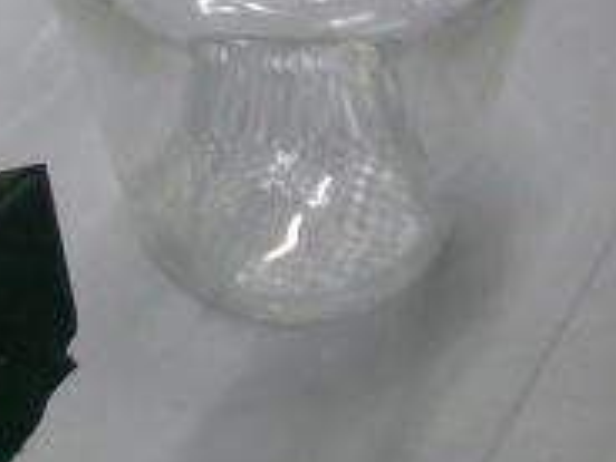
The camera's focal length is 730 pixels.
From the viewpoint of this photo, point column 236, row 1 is 0.202 metres away.
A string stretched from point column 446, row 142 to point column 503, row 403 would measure 0.067 metres.
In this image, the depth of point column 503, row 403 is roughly 0.144 metres.
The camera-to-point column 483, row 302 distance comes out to 0.156 metres.
